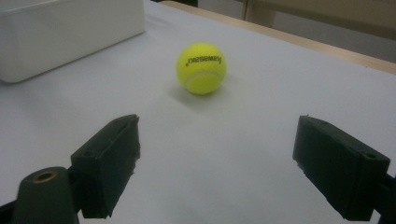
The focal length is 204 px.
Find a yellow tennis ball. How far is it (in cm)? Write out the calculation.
Position in the image: (201, 68)
Opposite edges: (201, 42), (201, 94)
Span in the image = 94 - 42 = 52 px
True span ≈ 6.6 cm
Depth = focal length * true span / span in the image = 204 * 6.6 / 52 = 25.9 cm
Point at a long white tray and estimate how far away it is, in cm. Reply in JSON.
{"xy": [66, 33], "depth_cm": 31.8}
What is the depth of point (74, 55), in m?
0.34
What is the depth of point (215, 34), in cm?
43.9
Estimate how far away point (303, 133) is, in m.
0.09
